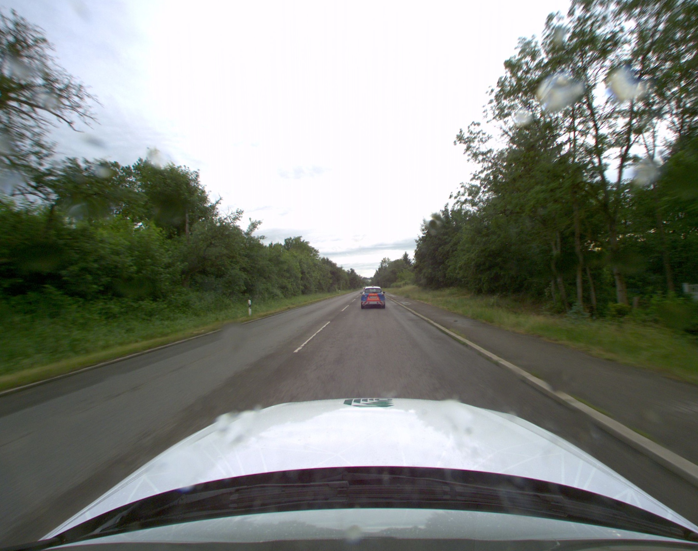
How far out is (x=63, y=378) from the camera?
6131 millimetres

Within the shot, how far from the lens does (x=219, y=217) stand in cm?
1966

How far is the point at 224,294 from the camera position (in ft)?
73.6

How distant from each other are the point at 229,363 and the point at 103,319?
309 inches

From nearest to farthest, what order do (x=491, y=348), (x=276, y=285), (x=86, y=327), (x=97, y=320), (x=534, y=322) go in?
(x=491, y=348) < (x=534, y=322) < (x=86, y=327) < (x=97, y=320) < (x=276, y=285)

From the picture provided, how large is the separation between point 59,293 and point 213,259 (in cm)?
1010

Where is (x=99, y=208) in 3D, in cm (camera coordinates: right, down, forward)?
(-779, -207, 986)

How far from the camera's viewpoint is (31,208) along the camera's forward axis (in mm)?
14035

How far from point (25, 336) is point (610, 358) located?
1471 cm

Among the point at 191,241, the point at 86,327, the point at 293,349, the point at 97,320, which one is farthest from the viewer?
the point at 191,241

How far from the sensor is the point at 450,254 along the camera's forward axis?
3128cm

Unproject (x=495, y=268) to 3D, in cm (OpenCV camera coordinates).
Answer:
(1020, -48, 2016)

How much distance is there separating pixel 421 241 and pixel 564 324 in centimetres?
2946

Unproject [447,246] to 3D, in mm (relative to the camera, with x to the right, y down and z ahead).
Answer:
(10536, -3038, 31072)

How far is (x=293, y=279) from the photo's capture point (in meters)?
45.1

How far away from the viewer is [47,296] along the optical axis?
443 inches

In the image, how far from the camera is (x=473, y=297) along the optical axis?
821 inches

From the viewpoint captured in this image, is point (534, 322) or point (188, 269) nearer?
point (534, 322)

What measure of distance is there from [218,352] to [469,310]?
11.6m

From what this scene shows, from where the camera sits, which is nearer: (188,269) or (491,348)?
(491,348)

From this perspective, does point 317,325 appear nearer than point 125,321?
Yes

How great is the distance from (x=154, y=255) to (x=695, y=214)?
67.9 ft

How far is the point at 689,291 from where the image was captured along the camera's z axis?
14.6m
